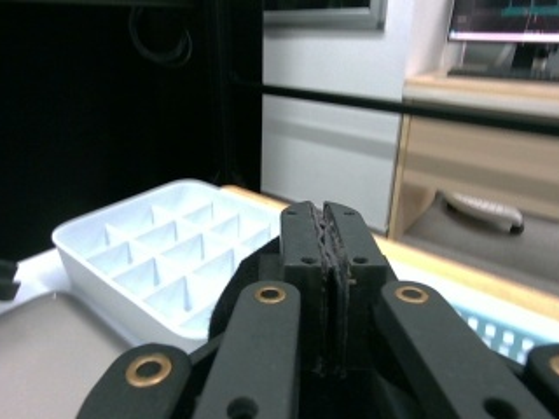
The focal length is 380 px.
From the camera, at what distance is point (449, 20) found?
1.615 m

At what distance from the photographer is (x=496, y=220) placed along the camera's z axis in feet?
5.940

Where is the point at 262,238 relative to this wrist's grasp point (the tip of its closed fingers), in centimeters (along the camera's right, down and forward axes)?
(-3.4, 3.5, 43.5)

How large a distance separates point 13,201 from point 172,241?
1.009 metres

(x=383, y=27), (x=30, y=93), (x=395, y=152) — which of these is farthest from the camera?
(x=395, y=152)

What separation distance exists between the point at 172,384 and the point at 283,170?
1924mm

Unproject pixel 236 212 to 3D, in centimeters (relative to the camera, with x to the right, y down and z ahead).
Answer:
(-6.6, 0.4, 59.1)

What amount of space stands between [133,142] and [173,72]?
0.341 meters

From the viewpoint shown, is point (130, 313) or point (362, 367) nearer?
point (362, 367)

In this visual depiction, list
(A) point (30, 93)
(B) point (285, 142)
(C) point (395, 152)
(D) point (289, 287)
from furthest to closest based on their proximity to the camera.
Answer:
(B) point (285, 142), (C) point (395, 152), (A) point (30, 93), (D) point (289, 287)

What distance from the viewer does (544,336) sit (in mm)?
317

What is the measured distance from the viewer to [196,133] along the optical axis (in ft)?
5.765

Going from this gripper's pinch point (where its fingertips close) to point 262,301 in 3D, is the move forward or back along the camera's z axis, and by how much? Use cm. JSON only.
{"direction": "back", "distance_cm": 4.3}

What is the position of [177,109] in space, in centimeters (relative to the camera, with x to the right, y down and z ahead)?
(-44.2, -43.5, 164.9)

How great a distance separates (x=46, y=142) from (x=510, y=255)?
1.887 m

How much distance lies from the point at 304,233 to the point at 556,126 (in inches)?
44.82

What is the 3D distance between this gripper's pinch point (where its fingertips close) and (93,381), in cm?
36.7

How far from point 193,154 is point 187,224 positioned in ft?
4.210

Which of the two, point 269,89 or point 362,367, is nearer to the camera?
point 362,367

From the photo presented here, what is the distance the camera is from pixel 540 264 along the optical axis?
5.184 feet

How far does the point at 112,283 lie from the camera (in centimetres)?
39.5

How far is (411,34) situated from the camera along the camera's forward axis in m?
1.347

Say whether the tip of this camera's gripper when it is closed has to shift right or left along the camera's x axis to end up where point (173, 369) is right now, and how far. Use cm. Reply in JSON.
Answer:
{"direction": "left", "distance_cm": 2.6}

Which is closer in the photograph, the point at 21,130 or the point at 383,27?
the point at 21,130

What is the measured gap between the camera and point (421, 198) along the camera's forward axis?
6.268 feet

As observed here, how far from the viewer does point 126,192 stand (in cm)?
158.4

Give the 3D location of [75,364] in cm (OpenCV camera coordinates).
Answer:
(-21.2, 16.1, 39.6)
